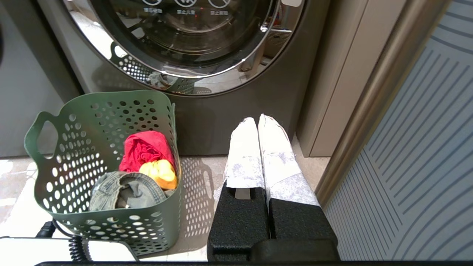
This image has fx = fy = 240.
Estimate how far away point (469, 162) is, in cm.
22.0
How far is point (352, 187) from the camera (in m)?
0.416
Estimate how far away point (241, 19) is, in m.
0.550
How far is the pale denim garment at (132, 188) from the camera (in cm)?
61.9
